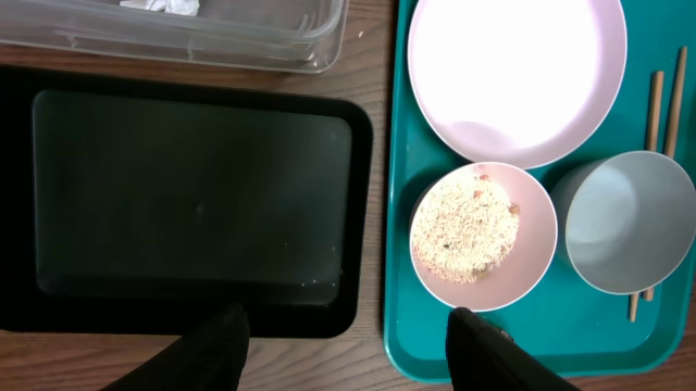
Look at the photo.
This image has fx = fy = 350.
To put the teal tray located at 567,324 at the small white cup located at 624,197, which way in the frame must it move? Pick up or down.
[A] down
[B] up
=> [B] up
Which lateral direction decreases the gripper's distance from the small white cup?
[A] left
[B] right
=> [B] right
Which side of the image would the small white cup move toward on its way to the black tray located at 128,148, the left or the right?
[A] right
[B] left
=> [B] left
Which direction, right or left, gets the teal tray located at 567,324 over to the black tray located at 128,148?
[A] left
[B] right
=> [A] left
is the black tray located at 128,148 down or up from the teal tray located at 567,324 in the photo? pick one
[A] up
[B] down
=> [A] up
